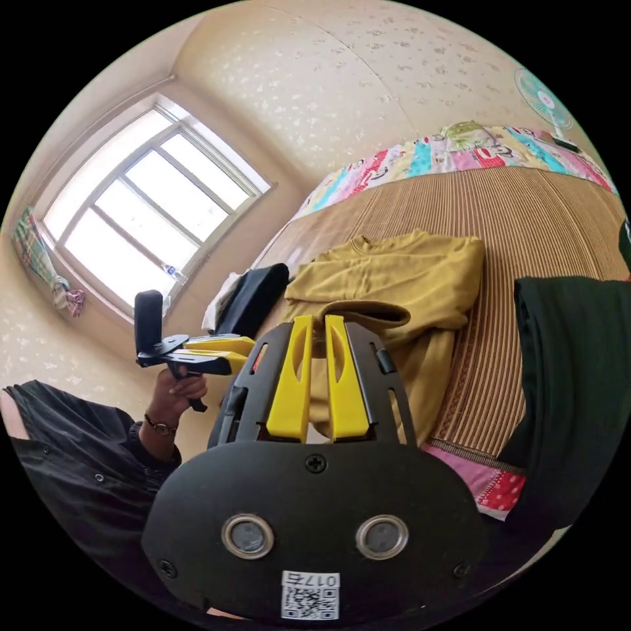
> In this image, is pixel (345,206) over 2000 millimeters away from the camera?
No.
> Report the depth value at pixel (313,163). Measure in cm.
It's 155.7 centimeters away.
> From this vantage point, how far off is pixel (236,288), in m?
That's 0.876 meters.
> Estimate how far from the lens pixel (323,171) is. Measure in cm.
Roughly 160.5 centimeters.
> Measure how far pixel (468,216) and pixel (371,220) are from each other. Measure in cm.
Best guess: 36.4 centimeters.
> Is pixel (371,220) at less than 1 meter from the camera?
Yes.
